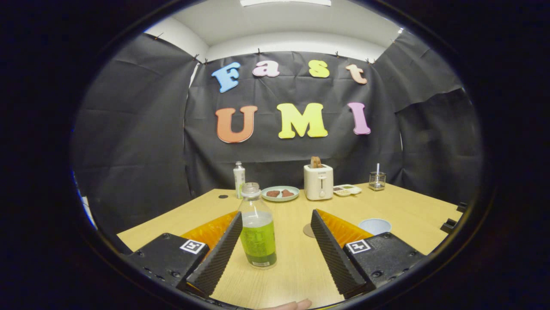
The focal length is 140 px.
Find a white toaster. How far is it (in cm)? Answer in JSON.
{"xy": [318, 175], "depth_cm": 60.9}
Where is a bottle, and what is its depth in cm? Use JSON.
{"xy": [258, 231], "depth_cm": 17.3}
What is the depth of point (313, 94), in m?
0.97
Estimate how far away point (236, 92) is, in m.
0.98
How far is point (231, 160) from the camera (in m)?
0.95
